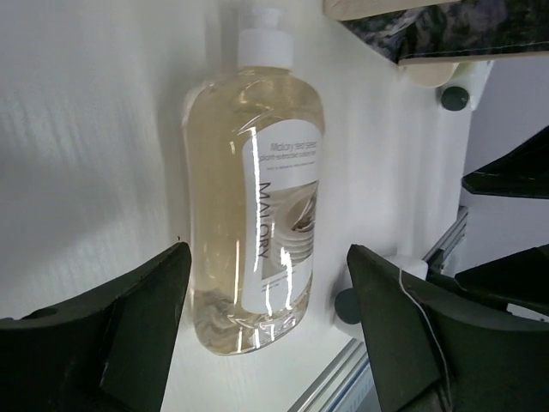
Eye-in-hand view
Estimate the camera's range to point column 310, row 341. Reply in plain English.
That's 34.4 cm.
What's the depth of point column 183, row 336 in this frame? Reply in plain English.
Around 21.3 cm.
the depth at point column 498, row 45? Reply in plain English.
About 29.2 cm from the camera.
